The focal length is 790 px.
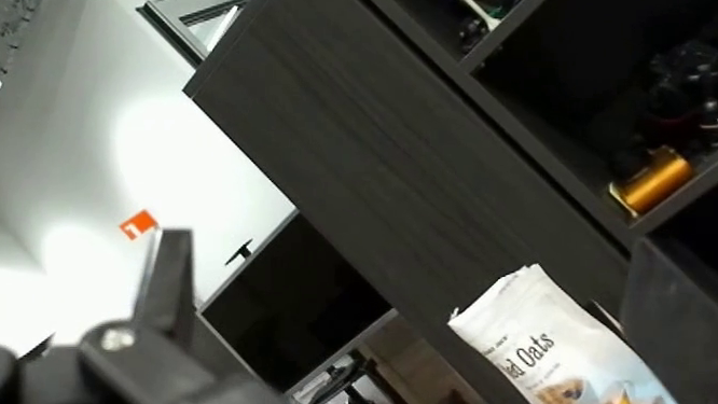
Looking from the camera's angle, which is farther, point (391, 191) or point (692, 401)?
point (391, 191)

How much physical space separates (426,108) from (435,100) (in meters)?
0.02

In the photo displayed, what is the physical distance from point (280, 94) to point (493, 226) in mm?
425

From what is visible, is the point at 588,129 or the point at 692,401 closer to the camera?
the point at 692,401

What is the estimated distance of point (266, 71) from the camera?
4.498ft

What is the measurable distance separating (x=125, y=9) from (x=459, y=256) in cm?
320.3

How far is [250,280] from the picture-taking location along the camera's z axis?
2.41 m

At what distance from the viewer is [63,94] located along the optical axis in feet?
14.52

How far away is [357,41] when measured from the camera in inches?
50.36

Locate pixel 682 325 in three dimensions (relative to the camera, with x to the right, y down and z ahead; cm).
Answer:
(5.6, 2.1, 14.6)

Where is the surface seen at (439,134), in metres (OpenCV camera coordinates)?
(0.126, -0.110, 1.289)

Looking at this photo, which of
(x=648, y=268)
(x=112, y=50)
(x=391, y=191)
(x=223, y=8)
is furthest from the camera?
(x=112, y=50)

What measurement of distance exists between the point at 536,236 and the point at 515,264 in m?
0.06

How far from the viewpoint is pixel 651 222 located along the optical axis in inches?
45.37

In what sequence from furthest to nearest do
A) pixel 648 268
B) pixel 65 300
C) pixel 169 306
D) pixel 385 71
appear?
1. pixel 65 300
2. pixel 385 71
3. pixel 648 268
4. pixel 169 306

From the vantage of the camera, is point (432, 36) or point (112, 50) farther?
point (112, 50)

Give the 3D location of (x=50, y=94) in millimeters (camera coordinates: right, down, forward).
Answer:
(-1815, -634, 4463)

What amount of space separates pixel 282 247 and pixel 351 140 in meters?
0.99

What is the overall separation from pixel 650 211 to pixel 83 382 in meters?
1.13

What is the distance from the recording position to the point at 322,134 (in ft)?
4.53

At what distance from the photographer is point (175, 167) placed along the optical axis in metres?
4.31

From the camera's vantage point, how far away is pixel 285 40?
4.370 feet

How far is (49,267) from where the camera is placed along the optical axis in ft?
16.50
